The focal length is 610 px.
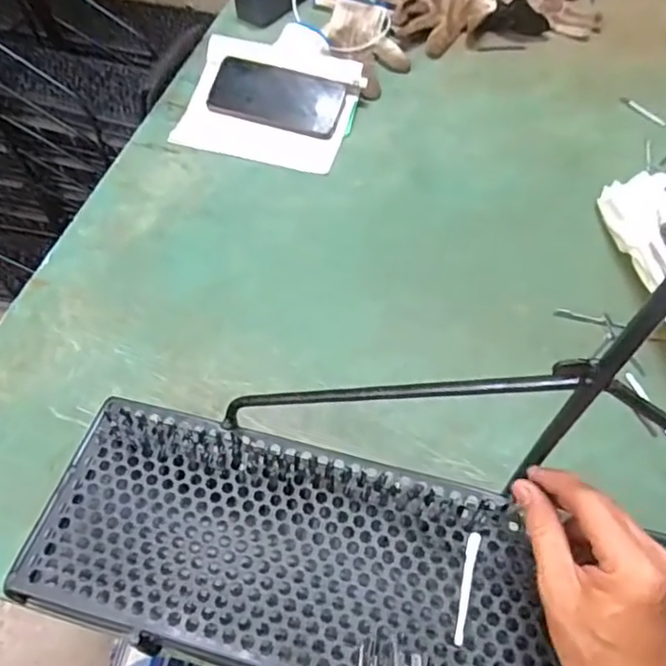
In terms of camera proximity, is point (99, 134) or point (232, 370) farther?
point (99, 134)

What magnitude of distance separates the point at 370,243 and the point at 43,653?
84.3 cm

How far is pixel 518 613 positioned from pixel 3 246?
4.359ft

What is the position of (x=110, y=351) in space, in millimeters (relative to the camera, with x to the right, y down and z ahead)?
(-206, 17, 565)

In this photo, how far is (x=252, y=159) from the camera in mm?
724

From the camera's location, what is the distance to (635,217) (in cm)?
63.5

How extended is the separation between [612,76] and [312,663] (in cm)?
79.7

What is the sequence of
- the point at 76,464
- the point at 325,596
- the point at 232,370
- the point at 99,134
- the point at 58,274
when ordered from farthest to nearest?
the point at 99,134 → the point at 58,274 → the point at 232,370 → the point at 76,464 → the point at 325,596

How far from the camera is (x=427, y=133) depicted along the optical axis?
749 mm

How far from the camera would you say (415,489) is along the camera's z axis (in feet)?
1.367

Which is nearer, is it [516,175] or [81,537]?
[81,537]

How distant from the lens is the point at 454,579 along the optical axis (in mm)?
392

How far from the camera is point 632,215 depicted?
0.636 m

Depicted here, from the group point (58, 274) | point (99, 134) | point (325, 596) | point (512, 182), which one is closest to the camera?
point (325, 596)

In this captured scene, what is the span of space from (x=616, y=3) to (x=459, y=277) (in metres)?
0.582

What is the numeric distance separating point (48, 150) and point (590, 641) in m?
1.237

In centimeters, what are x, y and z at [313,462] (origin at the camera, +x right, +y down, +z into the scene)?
(-1.3, 9.0, 42.4)

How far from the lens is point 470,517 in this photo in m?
0.412

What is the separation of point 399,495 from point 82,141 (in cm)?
101.1

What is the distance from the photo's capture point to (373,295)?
606mm

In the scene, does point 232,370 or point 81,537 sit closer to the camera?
point 81,537

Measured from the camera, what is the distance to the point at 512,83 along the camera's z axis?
80.8 centimetres

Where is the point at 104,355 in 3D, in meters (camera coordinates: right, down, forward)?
(-0.210, 0.021, 0.563)
